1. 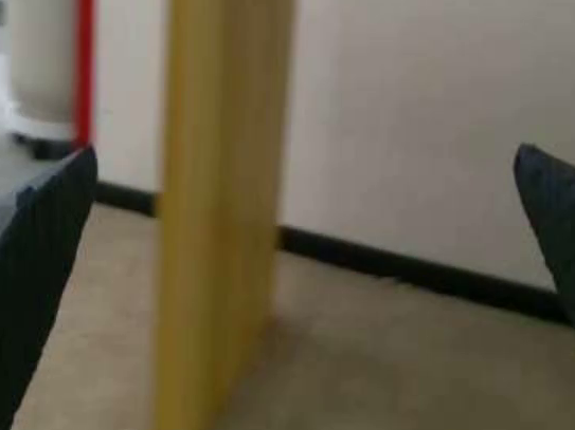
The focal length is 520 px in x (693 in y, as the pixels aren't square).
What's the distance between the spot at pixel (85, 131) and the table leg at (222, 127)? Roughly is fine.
roughly 992 mm
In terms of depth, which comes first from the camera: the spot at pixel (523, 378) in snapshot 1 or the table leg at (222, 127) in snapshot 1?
the table leg at (222, 127) in snapshot 1
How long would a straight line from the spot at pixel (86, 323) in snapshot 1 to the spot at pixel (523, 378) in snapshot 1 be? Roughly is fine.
roughly 733 mm
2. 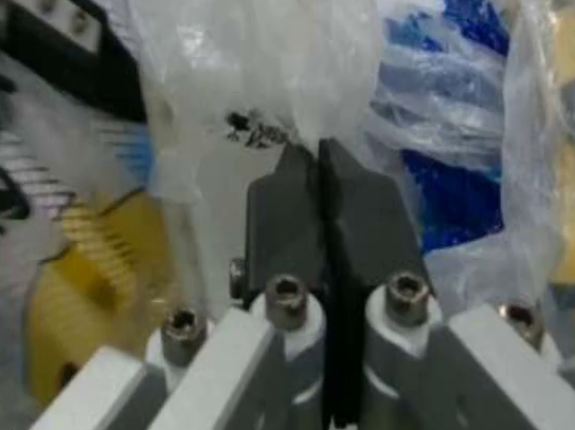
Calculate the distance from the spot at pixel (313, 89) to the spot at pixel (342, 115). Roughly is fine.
roughly 10 mm
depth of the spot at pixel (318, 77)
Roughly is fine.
roughly 140 mm
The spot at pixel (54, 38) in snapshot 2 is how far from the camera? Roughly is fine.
roughly 155 mm
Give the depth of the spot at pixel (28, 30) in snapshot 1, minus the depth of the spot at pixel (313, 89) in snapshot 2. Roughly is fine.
1399 mm
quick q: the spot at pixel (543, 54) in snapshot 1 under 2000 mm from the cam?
yes
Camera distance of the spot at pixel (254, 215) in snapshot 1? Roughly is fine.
roughly 817 mm
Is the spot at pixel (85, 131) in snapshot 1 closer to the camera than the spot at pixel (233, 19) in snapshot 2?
no
